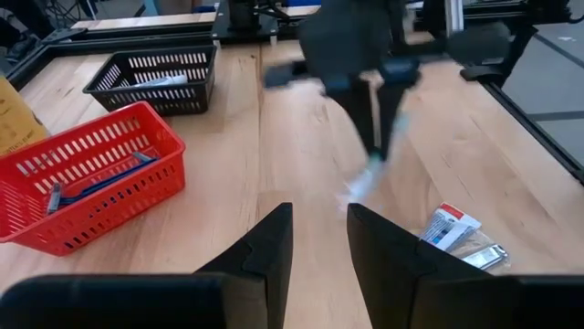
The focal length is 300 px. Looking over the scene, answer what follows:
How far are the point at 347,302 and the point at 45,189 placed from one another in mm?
322

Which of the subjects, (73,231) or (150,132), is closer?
(73,231)

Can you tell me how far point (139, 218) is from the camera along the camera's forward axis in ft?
0.95

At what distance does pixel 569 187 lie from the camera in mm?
299

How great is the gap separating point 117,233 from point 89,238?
2.2cm

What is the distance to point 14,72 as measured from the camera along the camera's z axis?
482 millimetres

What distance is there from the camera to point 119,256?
0.26 meters

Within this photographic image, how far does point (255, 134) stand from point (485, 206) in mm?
266

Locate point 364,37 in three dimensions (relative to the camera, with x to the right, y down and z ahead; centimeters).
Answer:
(4.0, -7.4, 16.8)

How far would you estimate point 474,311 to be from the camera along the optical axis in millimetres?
42

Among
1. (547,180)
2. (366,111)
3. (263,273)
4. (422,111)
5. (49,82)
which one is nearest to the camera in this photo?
(263,273)

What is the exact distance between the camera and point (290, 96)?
0.43 m

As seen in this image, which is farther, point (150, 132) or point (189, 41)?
point (189, 41)

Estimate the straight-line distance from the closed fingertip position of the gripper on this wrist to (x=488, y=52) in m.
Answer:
0.16

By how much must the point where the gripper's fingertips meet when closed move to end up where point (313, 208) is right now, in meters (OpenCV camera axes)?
(0.009, 0.022, 0.183)

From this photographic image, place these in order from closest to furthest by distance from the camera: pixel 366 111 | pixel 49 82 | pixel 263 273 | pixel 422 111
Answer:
pixel 263 273, pixel 366 111, pixel 422 111, pixel 49 82

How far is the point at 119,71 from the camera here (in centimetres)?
43.8

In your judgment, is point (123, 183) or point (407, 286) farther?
point (123, 183)

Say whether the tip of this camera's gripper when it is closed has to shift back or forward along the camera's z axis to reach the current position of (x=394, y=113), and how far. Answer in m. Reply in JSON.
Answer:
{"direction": "forward", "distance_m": 0.126}

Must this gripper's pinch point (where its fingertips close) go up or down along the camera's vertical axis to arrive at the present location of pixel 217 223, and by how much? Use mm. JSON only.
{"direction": "down", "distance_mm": 35}

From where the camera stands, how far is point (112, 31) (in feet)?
1.95

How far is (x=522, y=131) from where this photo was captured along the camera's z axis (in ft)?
1.19

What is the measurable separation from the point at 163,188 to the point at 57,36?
0.52 m

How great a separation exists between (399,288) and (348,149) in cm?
29.2

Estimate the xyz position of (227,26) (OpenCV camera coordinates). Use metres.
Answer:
(-0.130, -0.272, 0.570)

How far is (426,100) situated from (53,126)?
522 millimetres

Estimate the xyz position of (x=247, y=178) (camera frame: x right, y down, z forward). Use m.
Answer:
(-0.051, 0.012, 0.324)
